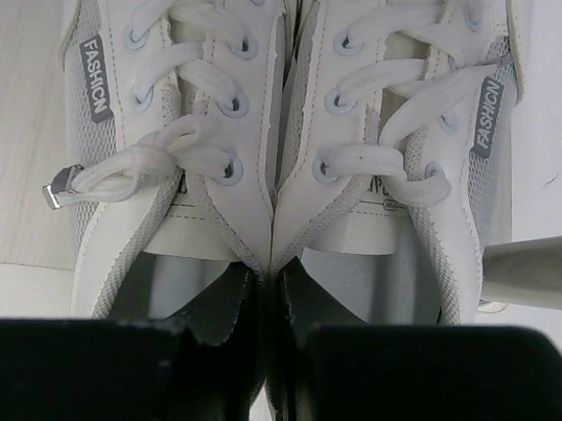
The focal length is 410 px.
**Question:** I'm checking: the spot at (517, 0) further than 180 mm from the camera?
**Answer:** no

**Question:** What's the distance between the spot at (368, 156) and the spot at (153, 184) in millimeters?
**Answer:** 57

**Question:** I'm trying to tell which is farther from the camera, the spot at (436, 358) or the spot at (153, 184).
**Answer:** spot at (153, 184)

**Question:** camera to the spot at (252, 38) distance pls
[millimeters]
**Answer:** 115

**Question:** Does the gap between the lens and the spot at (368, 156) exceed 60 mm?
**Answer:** yes

